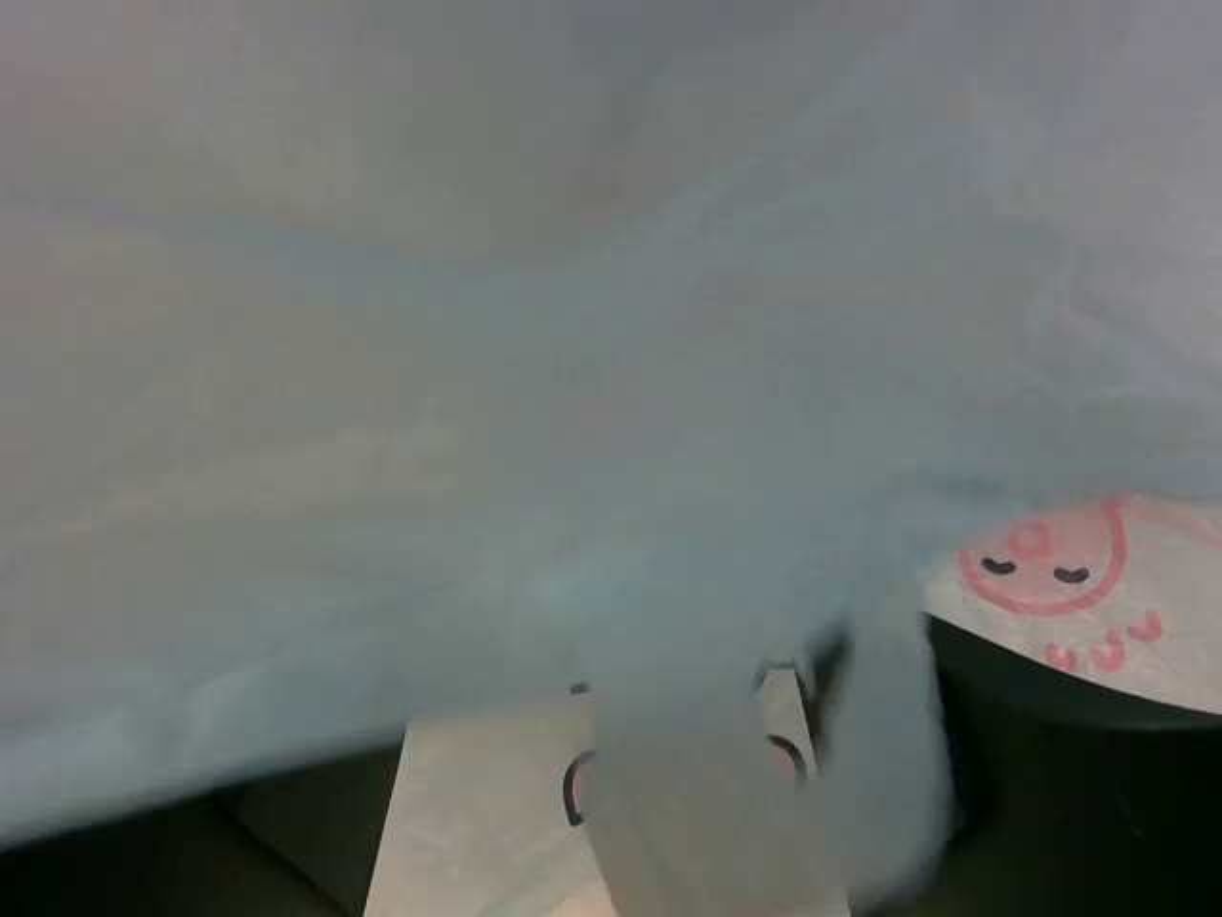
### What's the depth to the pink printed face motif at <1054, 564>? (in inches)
It's roughly 6.8 inches from the lens.

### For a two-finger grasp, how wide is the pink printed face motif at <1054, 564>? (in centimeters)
2.2 centimeters wide.

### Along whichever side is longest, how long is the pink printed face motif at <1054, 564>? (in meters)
Probably 0.035 meters.

